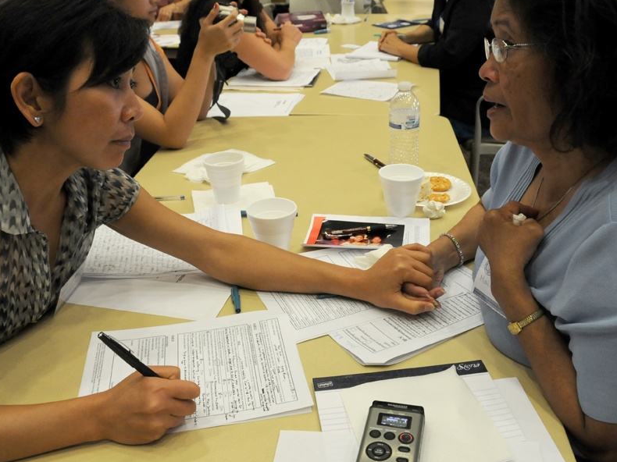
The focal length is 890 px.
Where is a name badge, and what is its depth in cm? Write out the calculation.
Location: (486, 287)
Endpoints: (481, 263), (501, 316)
Span in pixels = √((501 − 481)² + (316 − 263)²) = 57 px
Actual span ≈ 6.7 cm
Depth = focal length × actual span / span in pixels = 890 × 6.7 / 57 = 104.6 cm
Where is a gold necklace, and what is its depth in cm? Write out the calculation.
Location: (566, 192)
Endpoints: (533, 207), (609, 155)
Span in pixels = √((609 − 533)² + (207 − 155)²) = 92 px
Actual span ≈ 11.0 cm
Depth = focal length × actual span / span in pixels = 890 × 11.0 / 92 = 106.4 cm
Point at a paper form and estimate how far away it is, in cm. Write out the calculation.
Location: (215, 364)
Endpoints: (87, 355), (304, 374)
Span in pixels = √((304 − 87)² + (374 − 355)²) = 218 px
Actual span ≈ 24.2 cm
Depth = focal length × actual span / span in pixels = 890 × 24.2 / 218 = 98.8 cm
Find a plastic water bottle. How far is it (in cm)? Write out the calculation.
Location: (404, 126)
Endpoints: (404, 82), (404, 162)
Span in pixels = 162 − 82 = 80 px
Actual span ≈ 14.3 cm
Depth = focal length × actual span / span in pixels = 890 × 14.3 / 80 = 159.1 cm
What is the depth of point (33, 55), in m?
0.981
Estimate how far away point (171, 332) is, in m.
1.046
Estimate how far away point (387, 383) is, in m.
0.950
